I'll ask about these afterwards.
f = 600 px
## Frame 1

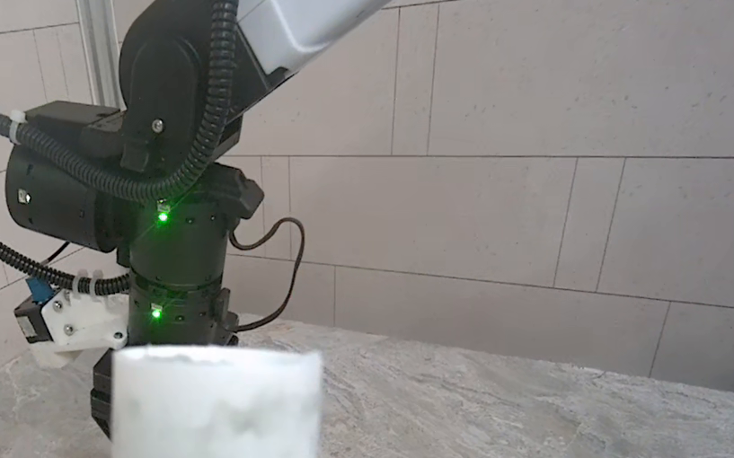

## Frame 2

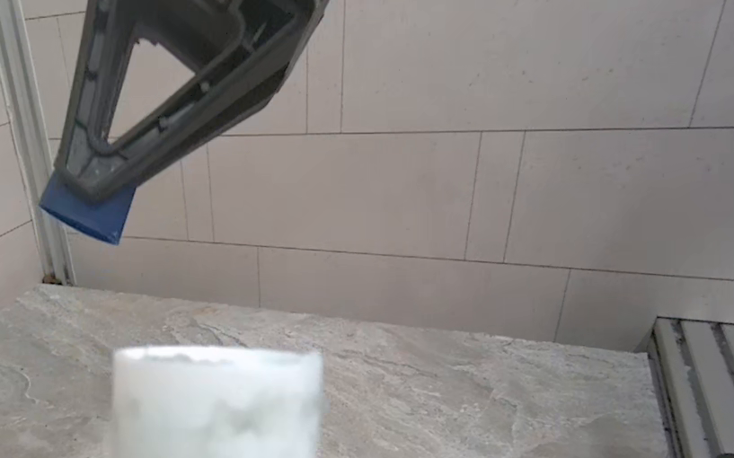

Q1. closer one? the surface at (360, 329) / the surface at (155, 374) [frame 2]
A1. the surface at (155, 374)

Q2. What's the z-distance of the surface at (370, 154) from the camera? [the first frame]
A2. ~0.732 m

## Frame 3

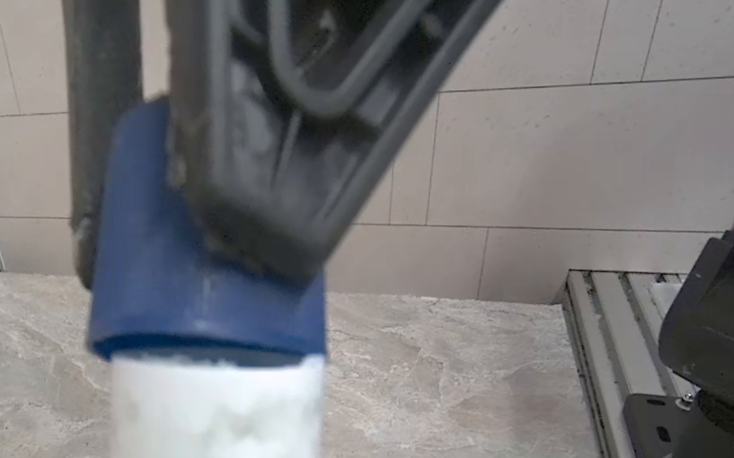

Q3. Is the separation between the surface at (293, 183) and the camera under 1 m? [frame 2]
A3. yep

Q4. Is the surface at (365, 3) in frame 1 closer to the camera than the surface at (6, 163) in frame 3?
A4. yep

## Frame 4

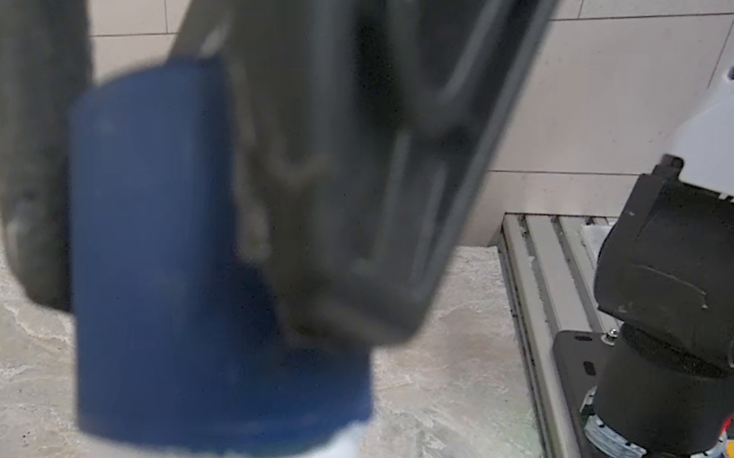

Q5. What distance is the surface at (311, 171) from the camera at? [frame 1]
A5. ~0.758 m

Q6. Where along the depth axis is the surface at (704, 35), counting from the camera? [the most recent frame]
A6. ~0.647 m

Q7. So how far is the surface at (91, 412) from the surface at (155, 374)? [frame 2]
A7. ~0.512 m

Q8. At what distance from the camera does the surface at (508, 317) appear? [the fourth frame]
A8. ~0.539 m

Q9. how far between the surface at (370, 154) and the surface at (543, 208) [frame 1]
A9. ~0.182 m

